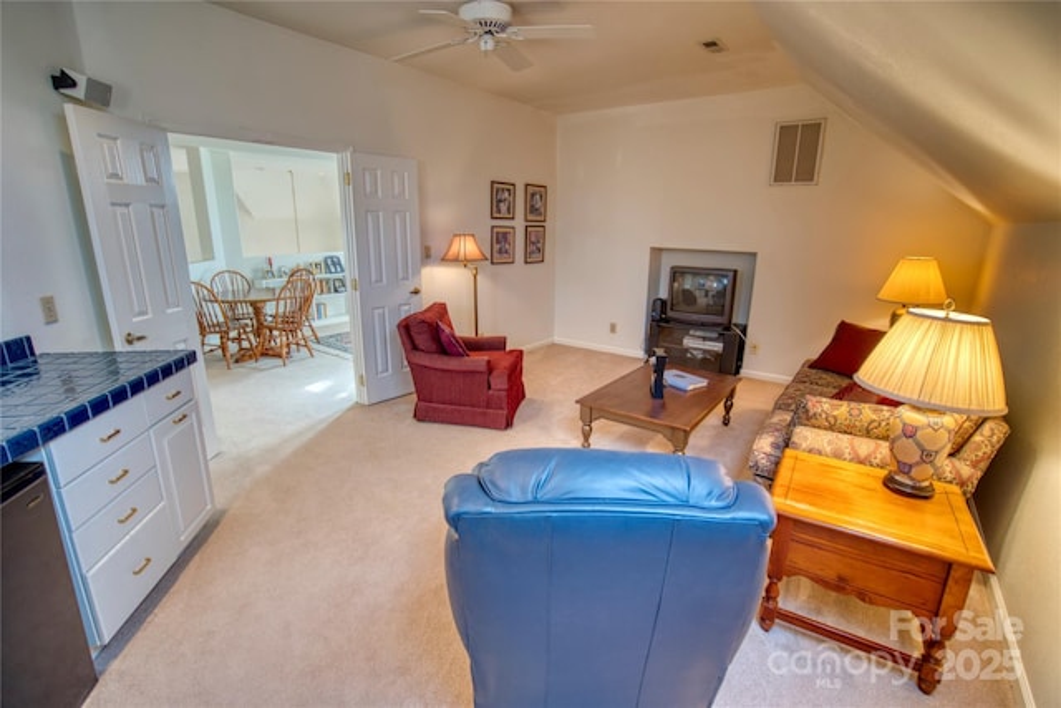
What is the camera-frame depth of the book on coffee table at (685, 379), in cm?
340.4
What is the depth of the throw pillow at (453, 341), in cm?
366.6
